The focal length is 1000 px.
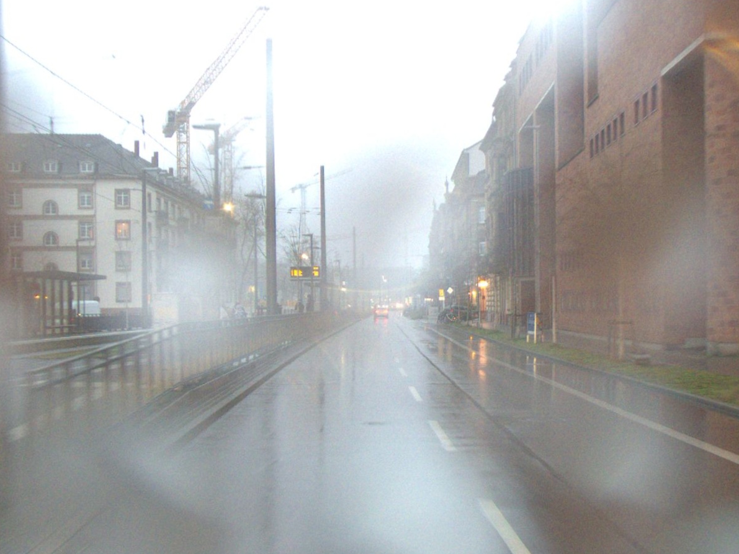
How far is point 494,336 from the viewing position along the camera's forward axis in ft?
182

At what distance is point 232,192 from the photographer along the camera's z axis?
19745mm

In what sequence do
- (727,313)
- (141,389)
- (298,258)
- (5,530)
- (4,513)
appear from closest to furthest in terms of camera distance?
(5,530)
(4,513)
(141,389)
(727,313)
(298,258)

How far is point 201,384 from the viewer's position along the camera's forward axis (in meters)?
15.9

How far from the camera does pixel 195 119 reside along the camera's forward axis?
19381 millimetres

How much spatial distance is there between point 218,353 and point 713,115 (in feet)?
55.9

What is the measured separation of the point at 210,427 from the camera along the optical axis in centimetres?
1299

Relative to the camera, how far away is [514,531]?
7.14m

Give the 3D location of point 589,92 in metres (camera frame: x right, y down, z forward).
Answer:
(9.83, -7.84, 45.04)

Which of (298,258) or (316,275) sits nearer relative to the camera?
(298,258)

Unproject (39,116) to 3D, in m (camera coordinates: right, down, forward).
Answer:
(-2.49, -1.16, 7.58)

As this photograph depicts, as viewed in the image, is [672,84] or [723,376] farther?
[672,84]

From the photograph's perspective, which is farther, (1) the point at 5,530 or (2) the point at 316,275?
(2) the point at 316,275

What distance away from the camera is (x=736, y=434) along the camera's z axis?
89.1ft

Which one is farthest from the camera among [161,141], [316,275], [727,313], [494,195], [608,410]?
[494,195]

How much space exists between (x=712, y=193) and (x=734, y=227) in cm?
116

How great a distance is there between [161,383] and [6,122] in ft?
19.5

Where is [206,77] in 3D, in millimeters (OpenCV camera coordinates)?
(-3153, -3658, 19433)

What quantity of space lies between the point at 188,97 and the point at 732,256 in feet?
45.5

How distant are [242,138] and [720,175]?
1490 centimetres

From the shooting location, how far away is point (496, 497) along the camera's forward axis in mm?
8480

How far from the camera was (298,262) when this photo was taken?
47.5 m

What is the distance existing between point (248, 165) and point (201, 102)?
146 centimetres
